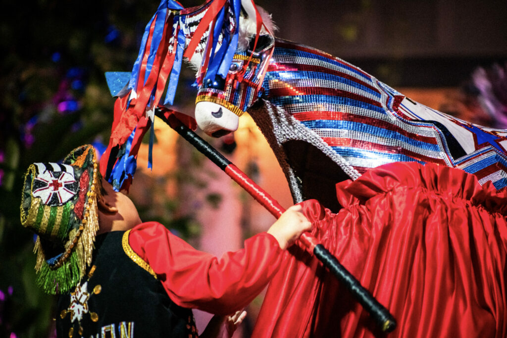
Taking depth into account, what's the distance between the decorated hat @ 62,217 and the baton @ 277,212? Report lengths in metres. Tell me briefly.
Between the decorated hat @ 62,217 and the baton @ 277,212, the distance is 0.47 m.
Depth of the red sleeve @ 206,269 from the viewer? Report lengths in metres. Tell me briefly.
The red sleeve @ 206,269 lies at roughly 1.62 m from the camera.
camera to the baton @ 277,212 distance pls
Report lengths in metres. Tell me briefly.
From the lens, the baton @ 277,212 is about 1.68 m away.
